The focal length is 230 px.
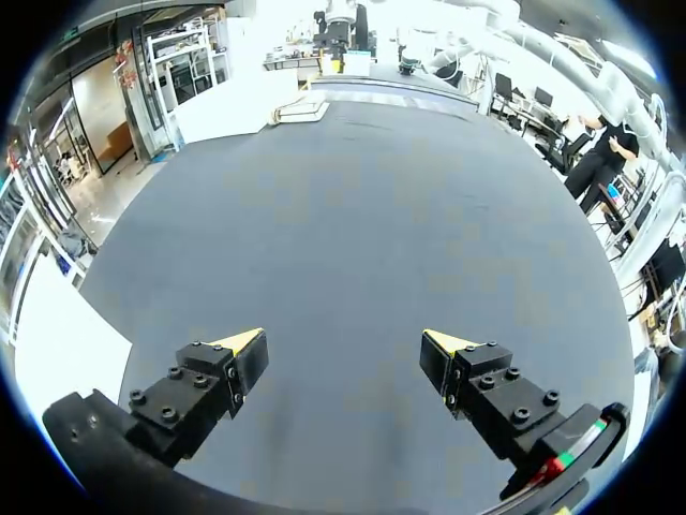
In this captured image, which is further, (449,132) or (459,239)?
(449,132)

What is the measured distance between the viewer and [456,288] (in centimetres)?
26.7

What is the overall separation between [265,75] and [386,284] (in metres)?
0.895

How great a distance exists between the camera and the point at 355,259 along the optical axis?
29.5 centimetres

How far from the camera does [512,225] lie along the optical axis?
340mm

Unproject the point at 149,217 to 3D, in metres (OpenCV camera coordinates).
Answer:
(-0.427, -0.085, 0.361)

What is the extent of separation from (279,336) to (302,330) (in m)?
0.027

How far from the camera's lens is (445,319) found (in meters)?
0.243

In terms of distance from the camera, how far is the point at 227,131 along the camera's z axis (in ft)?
1.788

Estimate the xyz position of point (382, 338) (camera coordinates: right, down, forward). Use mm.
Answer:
(43, 89, 232)

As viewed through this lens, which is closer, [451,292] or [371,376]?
[371,376]

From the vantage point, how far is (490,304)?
250 millimetres

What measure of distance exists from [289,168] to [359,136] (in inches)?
8.64

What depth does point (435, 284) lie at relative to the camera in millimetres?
271

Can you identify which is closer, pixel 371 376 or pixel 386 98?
pixel 371 376

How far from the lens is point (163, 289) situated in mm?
261

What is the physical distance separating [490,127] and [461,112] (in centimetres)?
16.0
